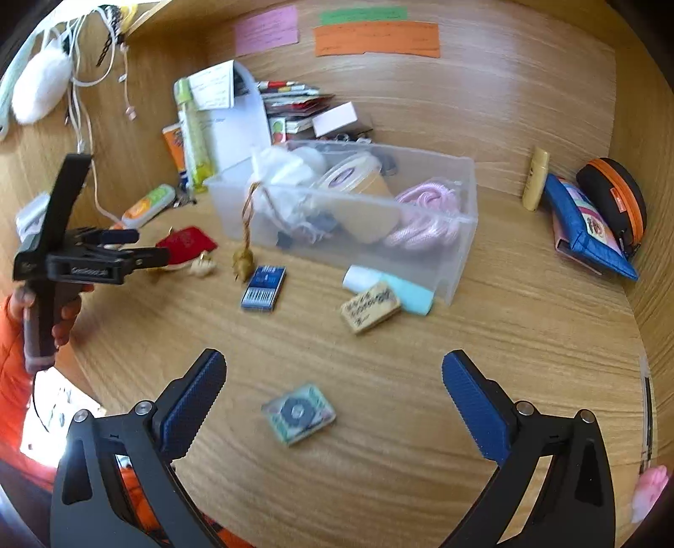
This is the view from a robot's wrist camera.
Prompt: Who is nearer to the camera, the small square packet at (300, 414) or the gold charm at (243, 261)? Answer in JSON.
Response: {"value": "small square packet"}

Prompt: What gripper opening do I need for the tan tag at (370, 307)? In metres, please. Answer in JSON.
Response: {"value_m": 0.026}

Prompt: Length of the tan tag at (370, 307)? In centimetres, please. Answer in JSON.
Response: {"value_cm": 4.0}

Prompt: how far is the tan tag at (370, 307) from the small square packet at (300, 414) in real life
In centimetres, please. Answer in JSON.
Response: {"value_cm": 8.6}

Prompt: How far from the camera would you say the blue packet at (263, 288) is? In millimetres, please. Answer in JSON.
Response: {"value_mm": 211}

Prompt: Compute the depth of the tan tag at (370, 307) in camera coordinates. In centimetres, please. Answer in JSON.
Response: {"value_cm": 17.8}

